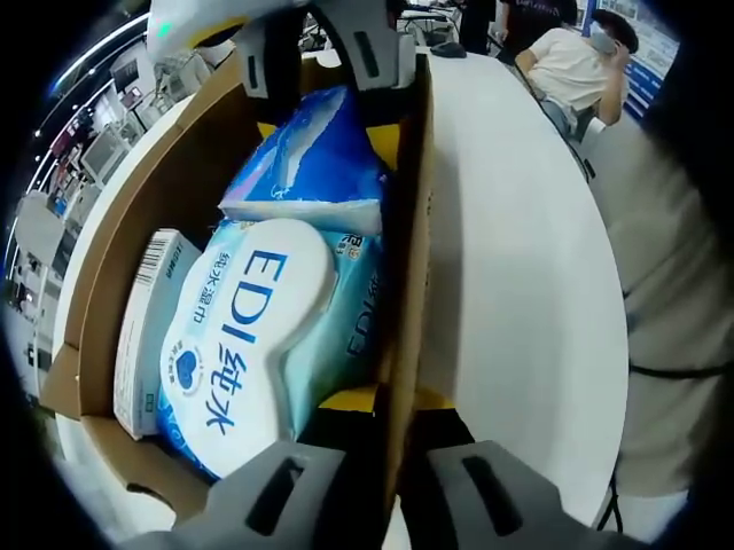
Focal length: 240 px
Query: So is the surface at 224,135 further from the camera than 6 centimetres, would you say?
Result: yep
Query: Is the camera closer to the surface at 242,251 than to the surface at 487,300?
Result: yep
Query: What distance separates the surface at 353,228 from the camera in centimeters? A rough figure will do. Just the number.
Result: 11
Query: Measure how far the surface at 224,135 and the surface at 531,181 are from each other. (Unit: centimeters) A rough figure will do. Just the number.
Result: 26
Query: Less than 5.7 centimetres from the camera: is that where the surface at 350,167 is?
Result: nope
Query: Say which is more distant from the camera: the surface at 531,181 or the surface at 388,143.
Result: surface at 531,181
